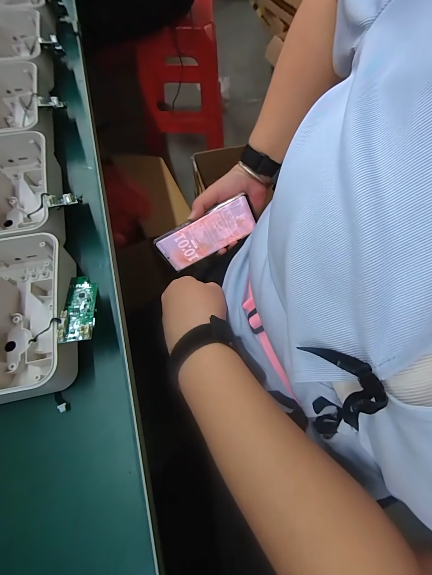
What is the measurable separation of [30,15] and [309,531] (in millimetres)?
638

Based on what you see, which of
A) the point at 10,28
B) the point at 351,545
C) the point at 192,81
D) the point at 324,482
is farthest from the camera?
the point at 192,81

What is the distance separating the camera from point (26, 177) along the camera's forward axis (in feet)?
0.90

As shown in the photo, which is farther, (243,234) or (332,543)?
(243,234)

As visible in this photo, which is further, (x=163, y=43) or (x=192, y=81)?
(x=192, y=81)

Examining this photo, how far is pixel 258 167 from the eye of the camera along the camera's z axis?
0.38 metres

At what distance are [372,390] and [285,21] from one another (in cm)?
195.7

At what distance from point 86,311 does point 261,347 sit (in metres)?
0.17

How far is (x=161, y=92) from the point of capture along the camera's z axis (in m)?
1.35

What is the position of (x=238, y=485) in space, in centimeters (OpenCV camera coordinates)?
(1.6, 14.1, 18.9)

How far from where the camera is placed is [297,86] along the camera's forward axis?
31.1 cm

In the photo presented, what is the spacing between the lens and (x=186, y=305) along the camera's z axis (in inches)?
11.46

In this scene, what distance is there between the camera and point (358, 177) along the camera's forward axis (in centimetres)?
16.4

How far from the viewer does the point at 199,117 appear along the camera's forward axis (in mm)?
1140

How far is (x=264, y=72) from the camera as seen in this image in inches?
57.46

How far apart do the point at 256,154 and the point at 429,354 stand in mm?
336

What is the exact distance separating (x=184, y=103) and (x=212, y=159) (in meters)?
0.76

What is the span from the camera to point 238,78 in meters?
1.41

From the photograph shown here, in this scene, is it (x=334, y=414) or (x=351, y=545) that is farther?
(x=334, y=414)

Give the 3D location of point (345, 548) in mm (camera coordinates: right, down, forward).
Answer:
(71, 144, 147)

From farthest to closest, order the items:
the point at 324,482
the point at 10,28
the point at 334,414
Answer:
the point at 10,28, the point at 334,414, the point at 324,482

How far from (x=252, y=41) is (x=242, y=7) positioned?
1.875 ft

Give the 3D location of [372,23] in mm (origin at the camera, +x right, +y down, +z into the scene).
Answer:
(98, -166, 167)
